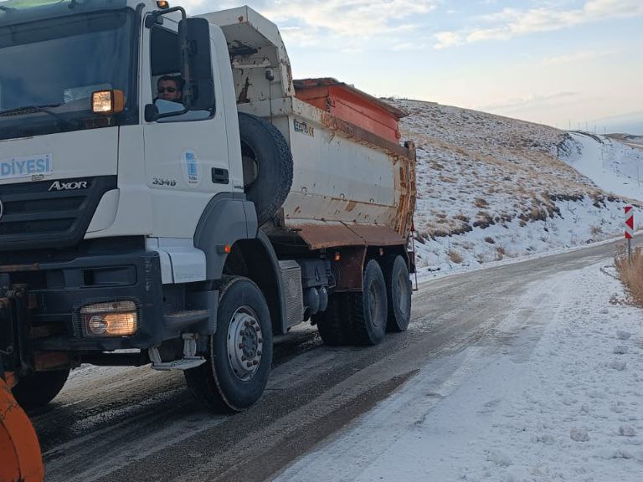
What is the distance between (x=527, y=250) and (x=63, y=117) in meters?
26.8

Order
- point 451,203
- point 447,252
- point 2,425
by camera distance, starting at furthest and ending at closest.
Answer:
point 451,203, point 447,252, point 2,425

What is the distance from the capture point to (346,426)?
5.14 meters

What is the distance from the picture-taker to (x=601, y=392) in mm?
5669

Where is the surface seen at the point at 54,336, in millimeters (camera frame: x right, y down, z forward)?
(-1731, 621, 4652)

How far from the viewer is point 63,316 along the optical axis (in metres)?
4.55

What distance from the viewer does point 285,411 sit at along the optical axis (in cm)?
566

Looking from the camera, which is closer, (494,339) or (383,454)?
(383,454)

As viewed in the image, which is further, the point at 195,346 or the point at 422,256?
the point at 422,256

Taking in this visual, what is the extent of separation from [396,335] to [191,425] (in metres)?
5.01

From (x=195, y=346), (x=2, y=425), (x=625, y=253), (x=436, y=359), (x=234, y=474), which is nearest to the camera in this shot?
(x=2, y=425)

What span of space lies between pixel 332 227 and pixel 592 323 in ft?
12.7

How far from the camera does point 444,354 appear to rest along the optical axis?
7.93 m

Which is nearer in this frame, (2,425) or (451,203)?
(2,425)

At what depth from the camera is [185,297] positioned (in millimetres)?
5031

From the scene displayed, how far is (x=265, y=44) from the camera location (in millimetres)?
6972

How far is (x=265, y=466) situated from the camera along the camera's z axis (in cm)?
433

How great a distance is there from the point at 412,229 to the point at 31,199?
8004 millimetres

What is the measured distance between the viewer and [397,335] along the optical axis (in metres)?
9.92

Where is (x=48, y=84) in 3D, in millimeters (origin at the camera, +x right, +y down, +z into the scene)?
(-1837, -1050, 4831)

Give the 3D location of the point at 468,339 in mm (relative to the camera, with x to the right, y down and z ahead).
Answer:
(1798, 1203, 8837)

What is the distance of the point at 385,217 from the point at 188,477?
6.67 metres

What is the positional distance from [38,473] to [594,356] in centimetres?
565
